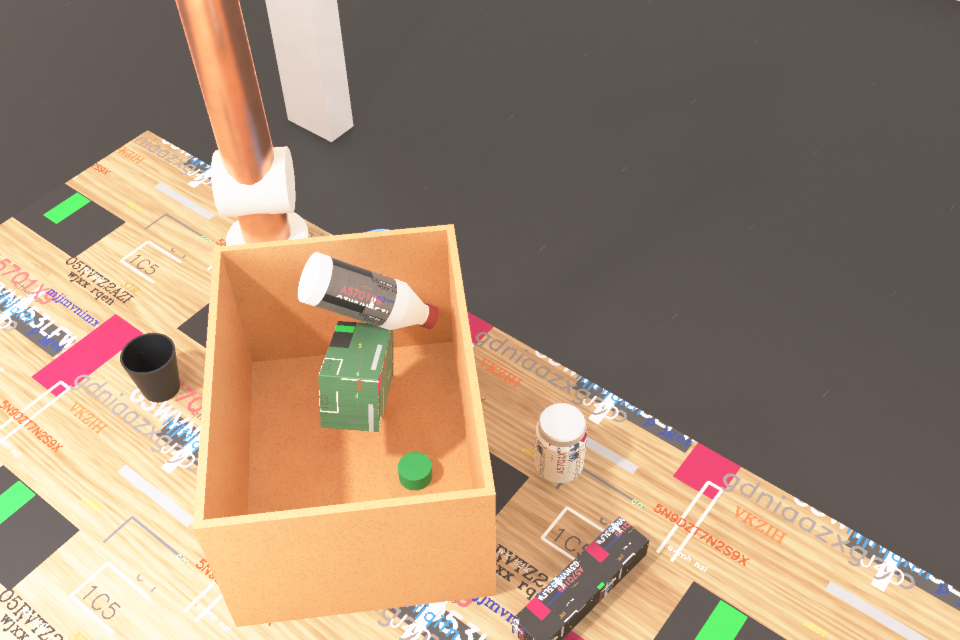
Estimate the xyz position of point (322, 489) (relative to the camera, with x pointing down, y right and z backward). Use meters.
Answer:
(0.214, -0.198, -1.281)

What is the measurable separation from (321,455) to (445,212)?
4.905 ft

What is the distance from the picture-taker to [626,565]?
3.859 feet

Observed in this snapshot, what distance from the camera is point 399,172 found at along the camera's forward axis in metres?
2.844

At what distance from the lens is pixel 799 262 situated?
8.493 ft

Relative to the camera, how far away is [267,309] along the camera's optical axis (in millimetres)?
1345

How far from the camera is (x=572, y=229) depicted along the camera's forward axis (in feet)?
8.795

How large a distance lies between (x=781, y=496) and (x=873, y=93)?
2.159m

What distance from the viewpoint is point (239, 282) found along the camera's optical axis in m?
1.301

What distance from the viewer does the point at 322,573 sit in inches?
43.15

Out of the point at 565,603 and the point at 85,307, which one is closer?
the point at 565,603

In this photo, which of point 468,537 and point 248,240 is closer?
point 468,537

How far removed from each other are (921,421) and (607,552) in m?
1.361

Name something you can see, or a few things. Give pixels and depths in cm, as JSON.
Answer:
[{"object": "jar", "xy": [560, 443], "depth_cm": 121.8}, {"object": "bottle", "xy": [362, 294], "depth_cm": 119.3}]

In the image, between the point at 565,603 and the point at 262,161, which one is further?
the point at 262,161

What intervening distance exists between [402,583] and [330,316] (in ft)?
1.303

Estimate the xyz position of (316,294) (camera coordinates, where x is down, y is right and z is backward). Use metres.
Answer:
(-0.029, -0.189, -1.173)

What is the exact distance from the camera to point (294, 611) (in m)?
1.153
